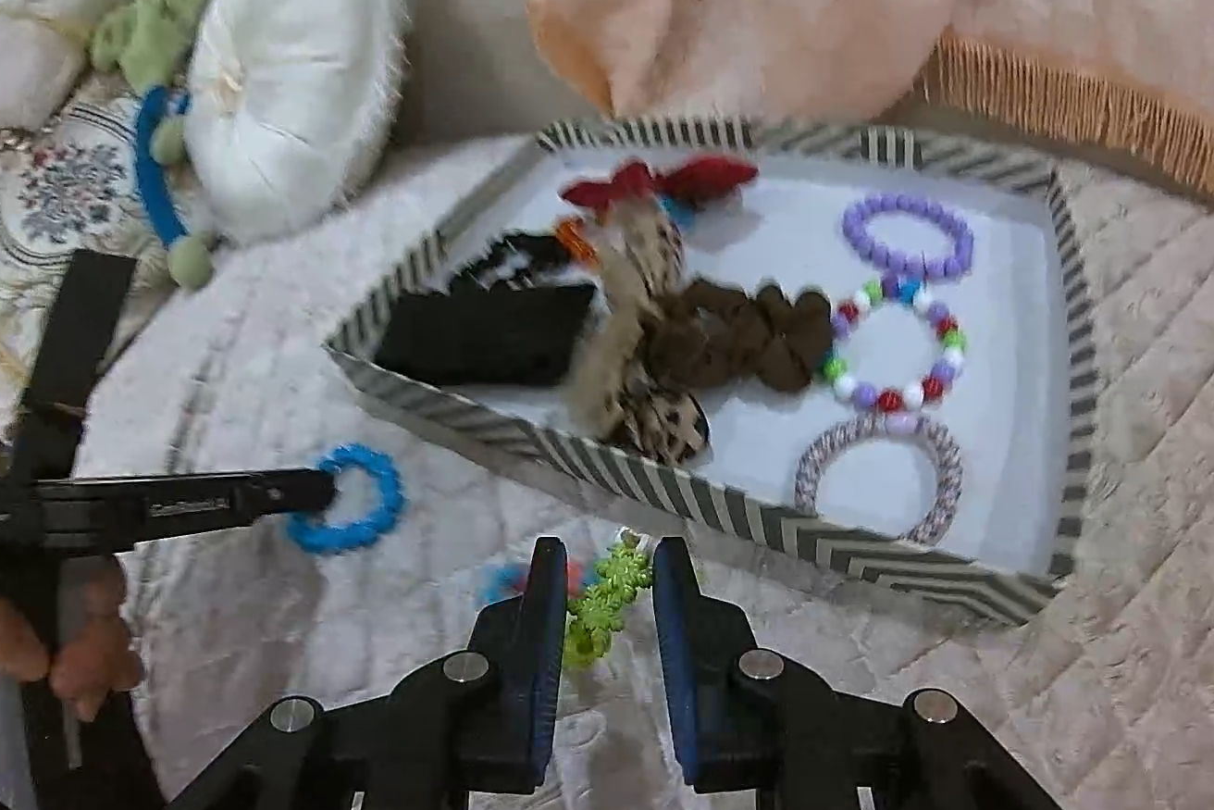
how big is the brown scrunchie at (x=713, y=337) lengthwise 6.9 centimetres
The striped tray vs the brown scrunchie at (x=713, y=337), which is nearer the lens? the striped tray
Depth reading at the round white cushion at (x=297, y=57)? 40.5 centimetres
